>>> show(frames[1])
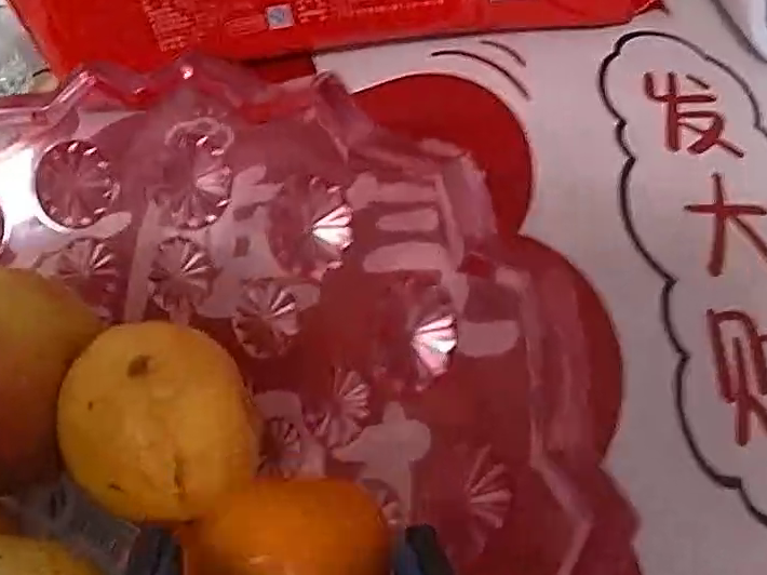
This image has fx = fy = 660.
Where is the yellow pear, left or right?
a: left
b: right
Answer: a
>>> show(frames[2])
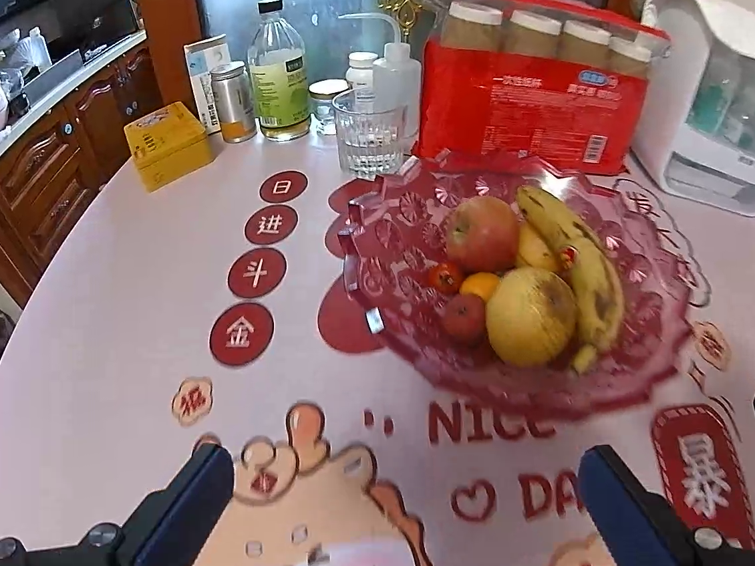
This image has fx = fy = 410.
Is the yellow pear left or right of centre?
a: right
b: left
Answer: a
